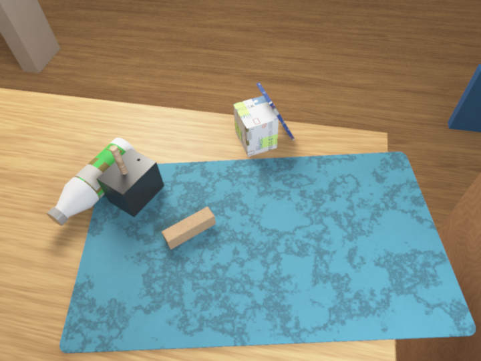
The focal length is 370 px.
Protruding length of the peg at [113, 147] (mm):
55 millimeters
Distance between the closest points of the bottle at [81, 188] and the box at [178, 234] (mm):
131 millimeters
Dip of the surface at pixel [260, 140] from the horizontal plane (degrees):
90 deg
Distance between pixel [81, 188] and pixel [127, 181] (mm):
77 millimeters
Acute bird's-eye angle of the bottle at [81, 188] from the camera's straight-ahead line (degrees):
34 deg
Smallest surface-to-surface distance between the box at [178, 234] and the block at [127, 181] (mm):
69 millimeters
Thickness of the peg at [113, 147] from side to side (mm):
11 millimeters
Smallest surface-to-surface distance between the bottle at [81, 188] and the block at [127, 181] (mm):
4 millimeters
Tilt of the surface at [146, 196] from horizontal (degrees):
90 deg
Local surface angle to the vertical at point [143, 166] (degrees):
90 deg
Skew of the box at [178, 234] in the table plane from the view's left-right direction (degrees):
33 deg
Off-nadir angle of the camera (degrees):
38 deg
